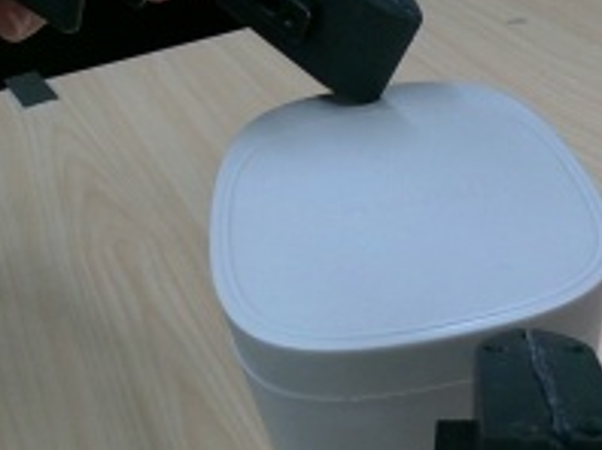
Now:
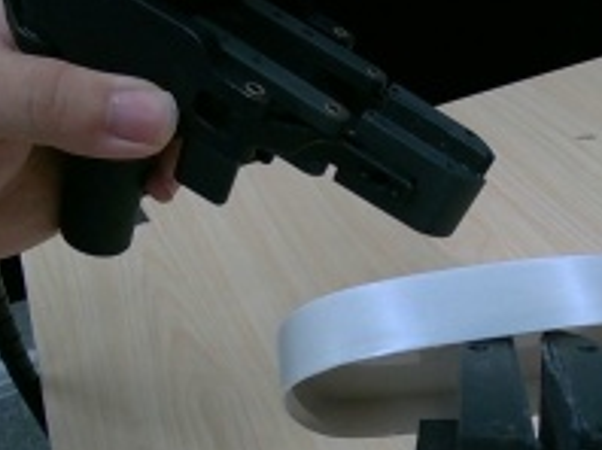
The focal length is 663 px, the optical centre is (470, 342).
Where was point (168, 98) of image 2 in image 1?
out of view
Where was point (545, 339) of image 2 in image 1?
on the gripper
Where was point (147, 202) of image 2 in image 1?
[56, 83]
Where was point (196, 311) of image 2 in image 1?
[110, 175]
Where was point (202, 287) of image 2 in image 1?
[117, 154]
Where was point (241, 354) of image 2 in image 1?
[160, 210]
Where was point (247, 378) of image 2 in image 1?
[166, 230]
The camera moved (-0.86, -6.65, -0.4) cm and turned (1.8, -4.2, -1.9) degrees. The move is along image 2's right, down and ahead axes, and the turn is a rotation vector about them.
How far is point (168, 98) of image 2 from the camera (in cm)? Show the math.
Same point in image 1: out of view, so can't triangulate
Depth by eye ≈ 17.2 cm
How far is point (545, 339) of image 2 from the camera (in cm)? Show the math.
Same point in image 1: it moves with the camera, so can't triangulate
Depth by eye ≈ 10.1 cm
